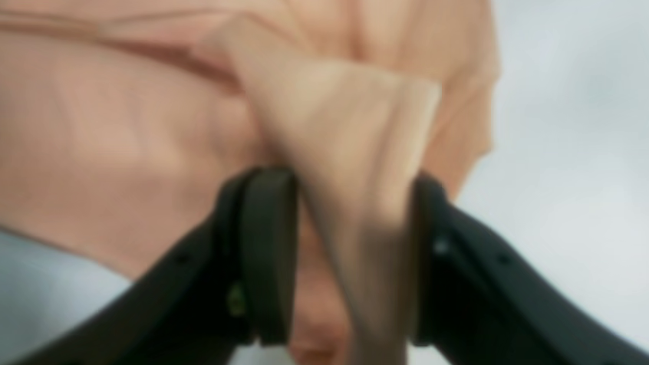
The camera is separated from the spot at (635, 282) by 15.3 centimeters.
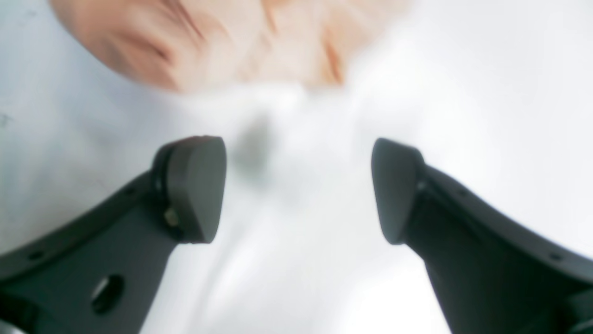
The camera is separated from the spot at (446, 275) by 6.7 centimeters.
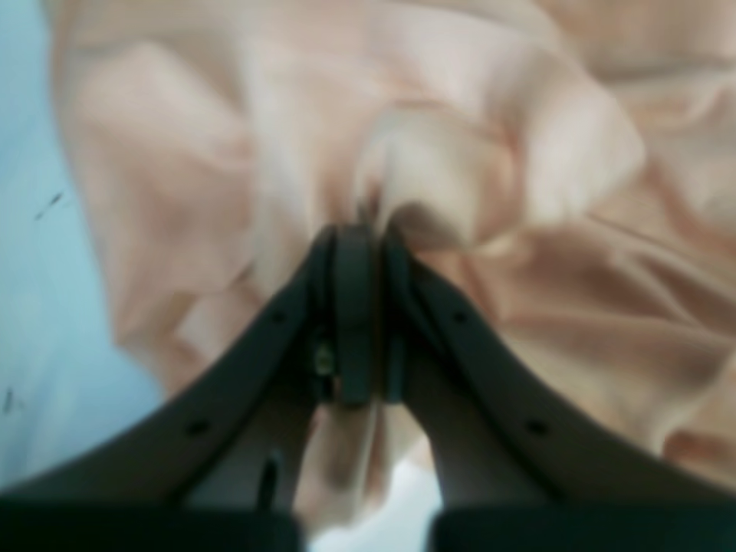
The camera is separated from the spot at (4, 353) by 26.6 centimeters.
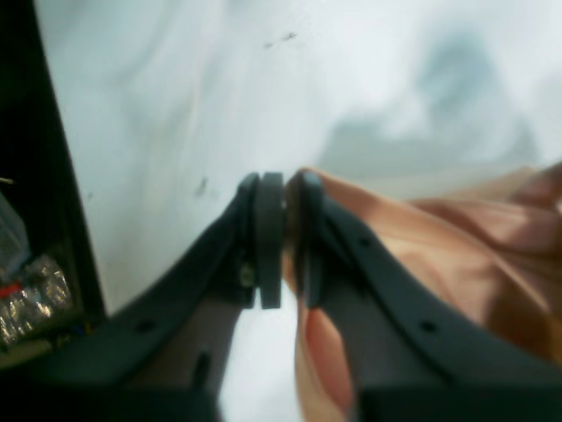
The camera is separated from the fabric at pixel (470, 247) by 16.8 centimeters.
